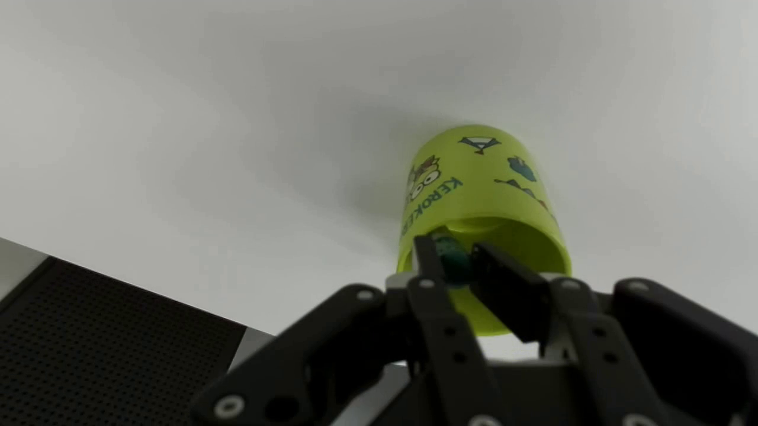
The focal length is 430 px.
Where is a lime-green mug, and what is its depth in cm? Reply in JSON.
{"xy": [475, 191], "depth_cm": 20.1}
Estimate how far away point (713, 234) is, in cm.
29.5
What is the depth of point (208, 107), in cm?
27.7
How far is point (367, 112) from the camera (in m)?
0.268
